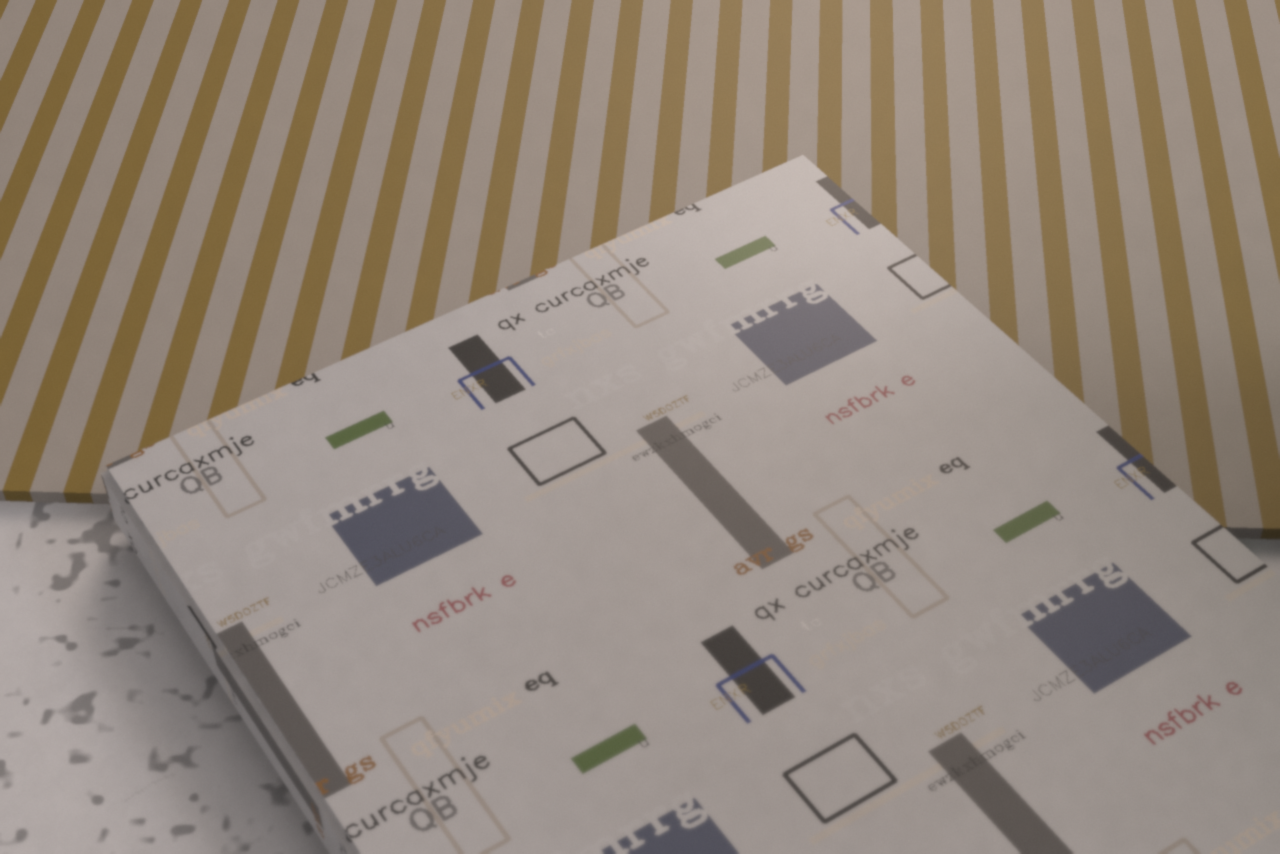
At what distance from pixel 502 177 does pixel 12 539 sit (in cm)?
10.0

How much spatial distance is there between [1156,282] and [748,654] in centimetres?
10.3

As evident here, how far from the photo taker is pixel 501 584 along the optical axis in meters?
0.284

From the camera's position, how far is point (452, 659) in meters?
0.276

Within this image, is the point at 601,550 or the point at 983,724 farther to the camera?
the point at 601,550

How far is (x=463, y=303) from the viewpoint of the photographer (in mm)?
338

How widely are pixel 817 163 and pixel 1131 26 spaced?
0.218 feet

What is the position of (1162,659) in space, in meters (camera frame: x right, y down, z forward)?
(0.065, 0.029, 0.272)

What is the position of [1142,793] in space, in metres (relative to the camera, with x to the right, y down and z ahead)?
(0.059, 0.043, 0.259)

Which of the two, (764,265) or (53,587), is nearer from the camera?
(53,587)

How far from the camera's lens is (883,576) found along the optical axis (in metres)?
0.283

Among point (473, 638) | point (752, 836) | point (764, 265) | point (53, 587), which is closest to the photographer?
point (752, 836)

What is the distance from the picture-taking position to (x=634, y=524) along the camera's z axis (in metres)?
0.291

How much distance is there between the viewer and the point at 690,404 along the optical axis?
30.6cm

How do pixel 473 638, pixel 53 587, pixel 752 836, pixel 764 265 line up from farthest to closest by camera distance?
pixel 764 265, pixel 53 587, pixel 473 638, pixel 752 836

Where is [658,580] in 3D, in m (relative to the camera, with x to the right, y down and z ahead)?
(0.002, 0.020, 0.284)

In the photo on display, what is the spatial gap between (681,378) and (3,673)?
10.0 centimetres

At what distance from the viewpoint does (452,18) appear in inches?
15.34

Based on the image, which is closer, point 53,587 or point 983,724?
point 983,724

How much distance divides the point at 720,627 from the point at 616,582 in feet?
0.050

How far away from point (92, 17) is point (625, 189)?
108mm

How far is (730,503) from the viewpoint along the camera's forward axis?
0.293 meters

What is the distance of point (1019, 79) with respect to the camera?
0.372 m
